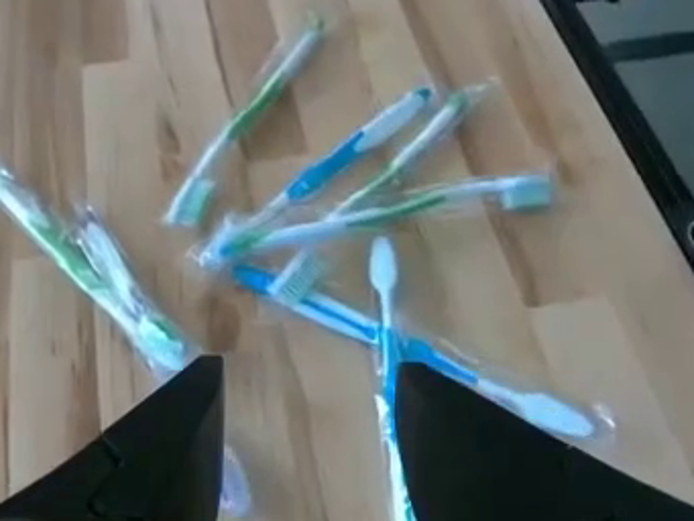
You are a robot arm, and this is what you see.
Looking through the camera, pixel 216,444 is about 9.1cm away.
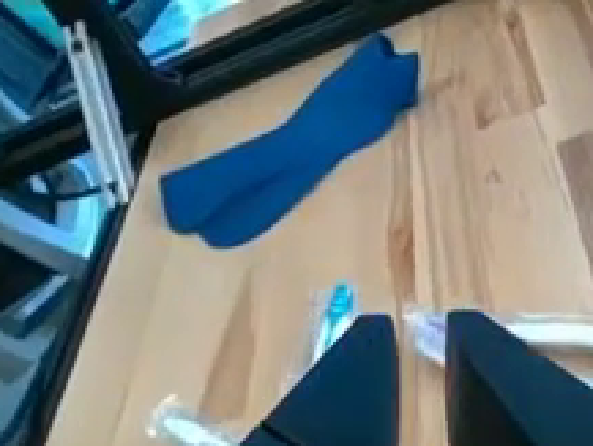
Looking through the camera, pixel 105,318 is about 58.0cm away.
